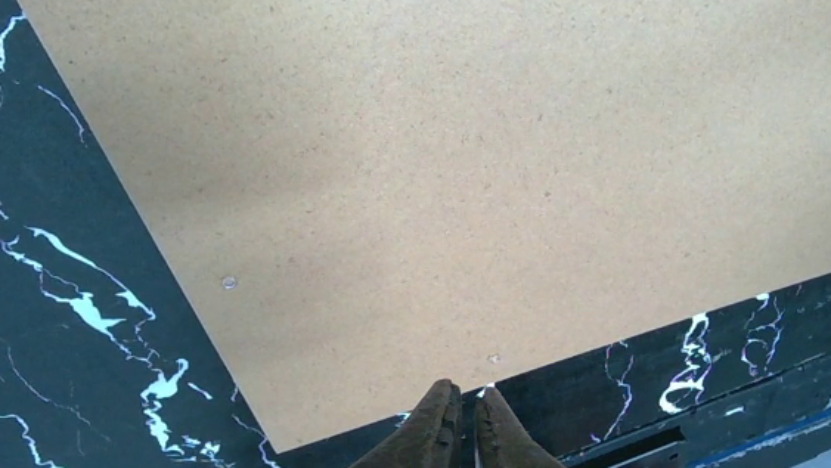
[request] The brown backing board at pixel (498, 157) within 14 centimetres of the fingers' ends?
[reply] yes
